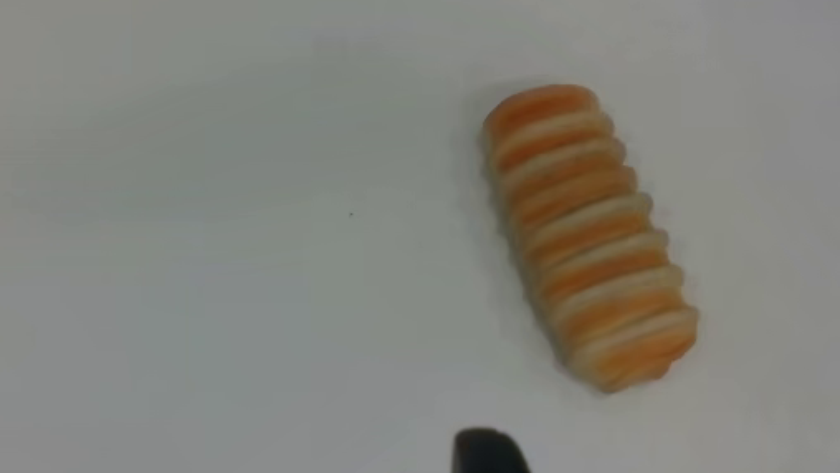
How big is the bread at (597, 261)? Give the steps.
True size ≈ 14.8 cm
Endpoints: (528, 91), (645, 379)
Size in the image = √((645 - 528)² + (379 - 91)²) = 311 px
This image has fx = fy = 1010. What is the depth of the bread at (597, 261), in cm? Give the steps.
Distance from the camera = focal length × true size / size in the image = 1010 × 14.8 / 311 = 48.1 cm
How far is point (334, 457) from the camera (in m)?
0.478
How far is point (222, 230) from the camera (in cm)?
51.9
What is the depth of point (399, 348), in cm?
49.3
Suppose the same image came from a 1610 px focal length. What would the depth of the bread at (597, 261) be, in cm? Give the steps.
Distance from the camera = focal length × true size / size in the image = 1610 × 14.8 / 311 = 76.6 cm
